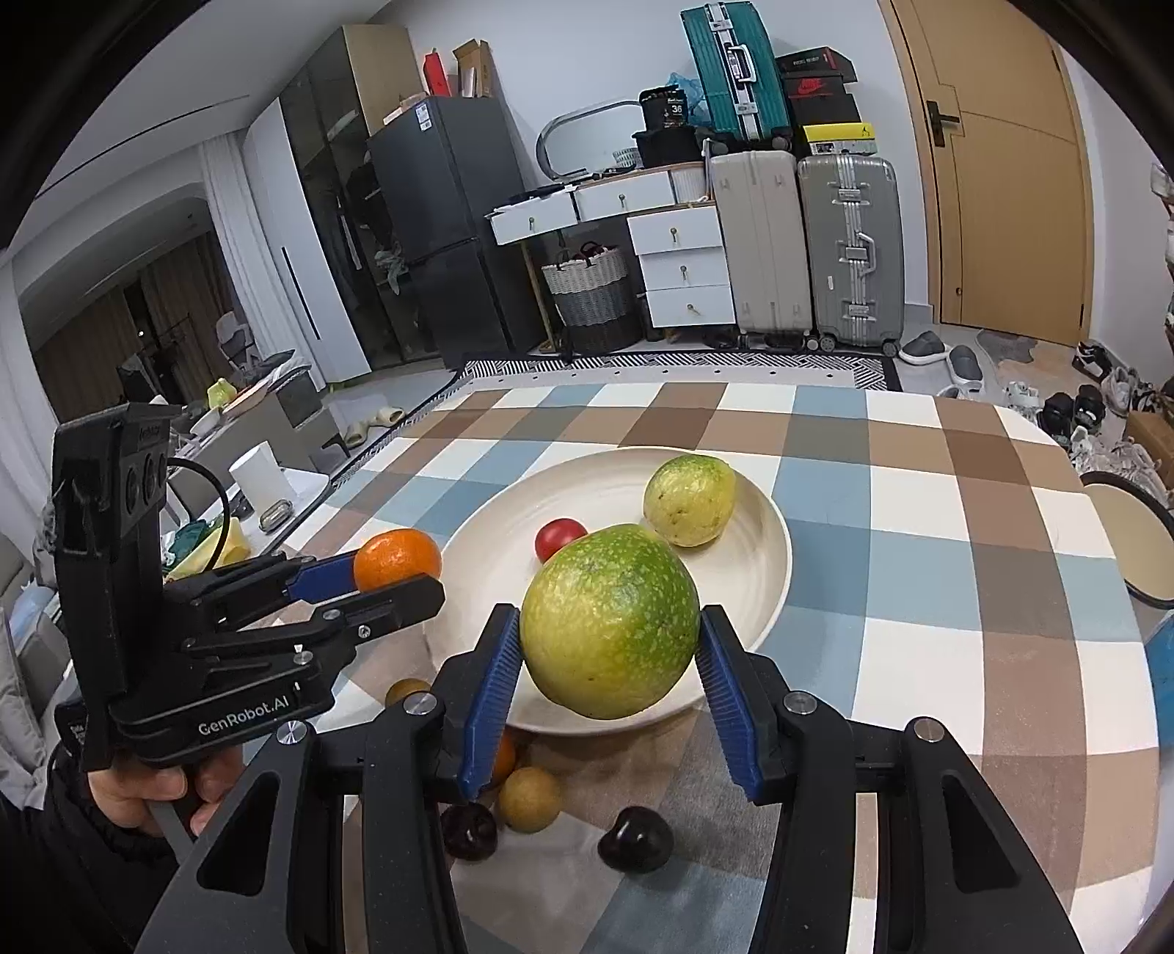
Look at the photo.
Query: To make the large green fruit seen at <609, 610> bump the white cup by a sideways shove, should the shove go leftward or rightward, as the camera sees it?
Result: leftward
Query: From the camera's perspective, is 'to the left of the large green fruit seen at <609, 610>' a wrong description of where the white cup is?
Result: no
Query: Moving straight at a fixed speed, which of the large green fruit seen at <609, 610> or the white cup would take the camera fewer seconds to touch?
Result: the large green fruit
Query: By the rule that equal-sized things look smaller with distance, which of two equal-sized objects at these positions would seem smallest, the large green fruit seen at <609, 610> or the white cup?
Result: the white cup
